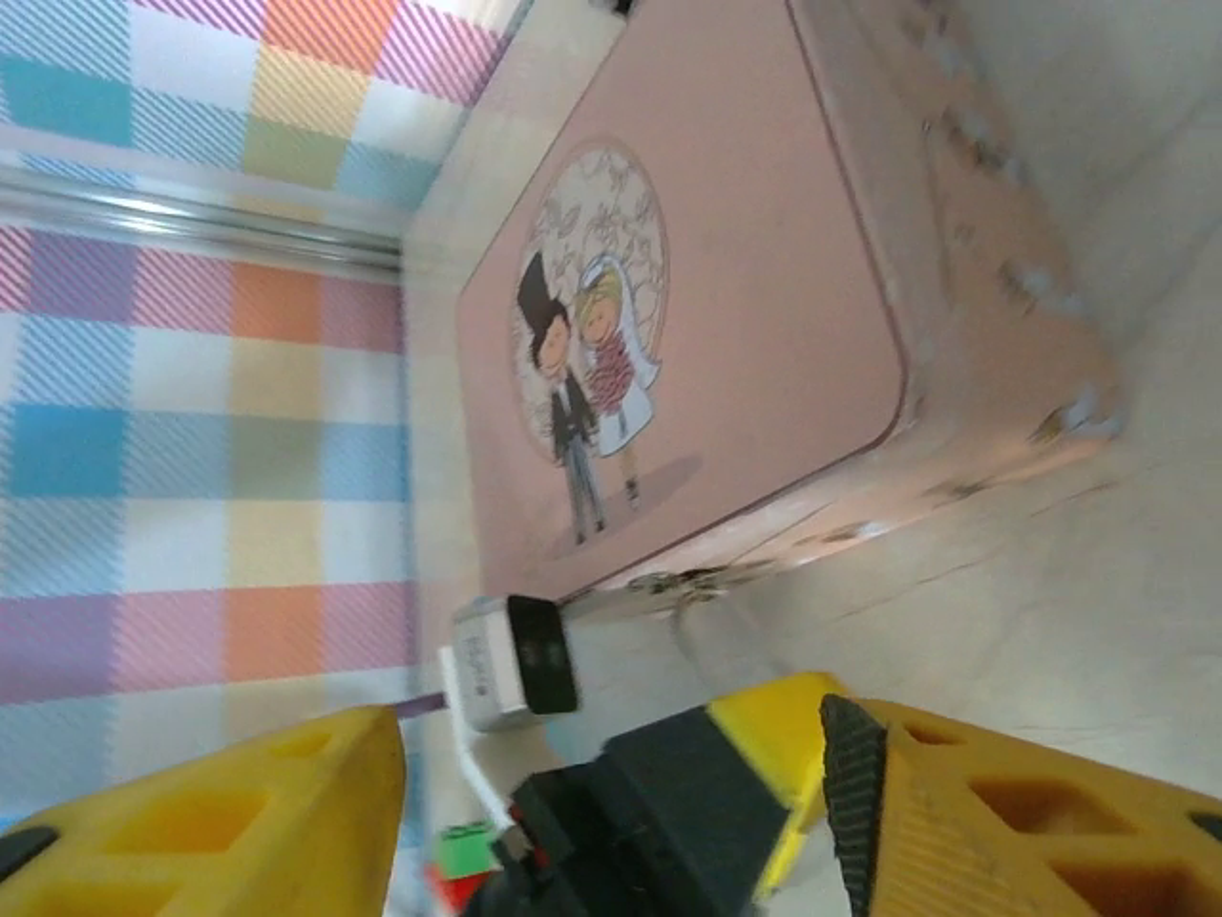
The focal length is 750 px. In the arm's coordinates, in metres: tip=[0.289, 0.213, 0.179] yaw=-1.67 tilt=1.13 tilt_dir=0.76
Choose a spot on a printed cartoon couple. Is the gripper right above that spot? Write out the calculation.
Printed cartoon couple: at (600, 402)
Where the gripper would land: (1205, 663)
Error right in the image ≈ -0.132 m
Error up in the image ≈ 0.083 m
Image right, in the arm's axes = (cos(yaw), sin(yaw)) = (cos(-1.67), sin(-1.67)) = (-0.099, -0.995)
Image up, in the arm's axes = (-sin(yaw), cos(yaw)) = (0.995, -0.099)
Move = error right × image right + error up × image up = -0.132 × (-0.099, -0.995) + 0.083 × (0.995, -0.099) = (0.096, 0.123) m
Target = tip + move = (0.289, 0.213) + (0.096, 0.123) = (0.385, 0.336) m
Distance to move = √(0.096² + 0.123²) = 0.156 m
Lined up (within 0.02 m)? 0.156 ≥ 0.02, so no
